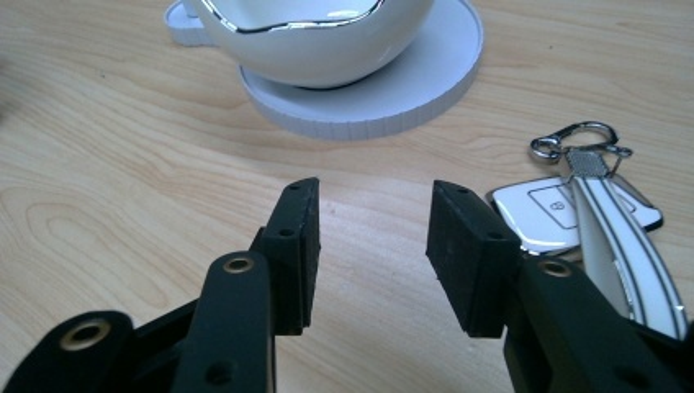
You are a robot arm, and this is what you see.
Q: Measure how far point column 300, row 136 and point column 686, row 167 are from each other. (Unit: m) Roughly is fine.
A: The distance is about 0.20 metres.
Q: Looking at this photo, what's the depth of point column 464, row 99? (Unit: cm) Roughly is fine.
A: 22 centimetres or so.
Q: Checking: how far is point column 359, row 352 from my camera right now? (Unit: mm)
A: Maybe 149 millimetres.
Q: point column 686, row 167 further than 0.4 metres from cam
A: no
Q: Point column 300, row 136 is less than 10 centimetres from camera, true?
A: no
